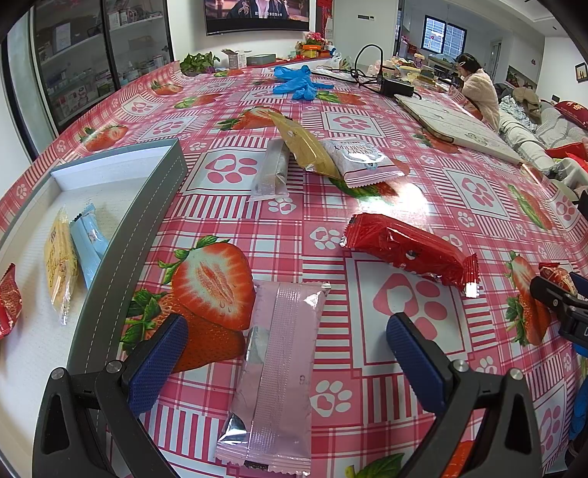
Question: Depth to the spot at pixel (271, 50), please. Give it in m. Roughly is fine. Digits only.
Answer: 2.10

Question: Please tell me the depth of the spot at pixel (204, 326) as seen from the camera. Give it in m. Roughly is fine. Digits only.
Answer: 0.11

Question: Tell me how far into the scene the table seen at (485, 202) sits, measured from the camera. Give it in m. Roughly is fine. Digits only.
Answer: 0.19

Question: Looking at this photo, what's the depth of the tray seen at (112, 263)? Give it in m. Roughly is fine. Digits only.
Answer: 0.10

Question: Tell me how far into the scene the spot at pixel (244, 412) sits, measured from the camera. Give it in m. Roughly is fine. Digits only.
Answer: 0.08

Question: Tell me: the spot at pixel (200, 260) or the spot at pixel (402, 130), which is nearer the camera?
Answer: spot at pixel (200, 260)

Question: How distant is the table seen at (485, 202) from the tray seen at (112, 263)? Give it in m. Roughly is fine. Digits only.
Answer: 0.31

